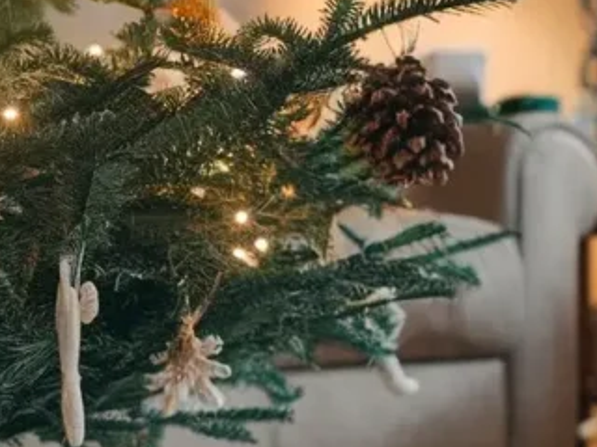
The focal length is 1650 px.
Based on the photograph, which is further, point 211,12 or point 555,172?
point 555,172

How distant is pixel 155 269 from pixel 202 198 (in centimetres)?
5

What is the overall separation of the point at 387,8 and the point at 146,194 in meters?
0.26

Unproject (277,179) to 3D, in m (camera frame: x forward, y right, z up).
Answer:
(1.03, -0.01, 0.03)

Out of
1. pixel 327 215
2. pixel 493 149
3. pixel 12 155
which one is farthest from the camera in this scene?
pixel 493 149

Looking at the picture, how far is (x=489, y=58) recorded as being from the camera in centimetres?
394

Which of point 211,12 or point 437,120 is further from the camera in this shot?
point 211,12

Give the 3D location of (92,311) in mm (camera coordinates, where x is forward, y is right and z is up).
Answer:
(915, -115, -49)

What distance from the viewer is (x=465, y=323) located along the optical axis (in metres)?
2.44

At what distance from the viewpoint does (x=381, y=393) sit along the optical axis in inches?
93.5

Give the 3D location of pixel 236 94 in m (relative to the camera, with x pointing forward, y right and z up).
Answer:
(0.86, -0.03, 0.07)

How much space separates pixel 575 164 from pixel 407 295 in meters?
1.55

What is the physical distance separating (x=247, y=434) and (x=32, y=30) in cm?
35

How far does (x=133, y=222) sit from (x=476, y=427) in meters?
1.54

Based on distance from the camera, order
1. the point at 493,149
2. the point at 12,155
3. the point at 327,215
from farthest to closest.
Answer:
the point at 493,149 > the point at 327,215 > the point at 12,155

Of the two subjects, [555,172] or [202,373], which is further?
[555,172]

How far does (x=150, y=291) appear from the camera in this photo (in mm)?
1102

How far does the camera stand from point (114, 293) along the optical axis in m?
1.09

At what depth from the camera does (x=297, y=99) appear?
0.97 meters

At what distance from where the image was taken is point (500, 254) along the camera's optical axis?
8.22ft

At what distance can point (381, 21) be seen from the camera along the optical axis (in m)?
0.86

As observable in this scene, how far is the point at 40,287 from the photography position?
1015 millimetres

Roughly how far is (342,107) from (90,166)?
0.66 ft
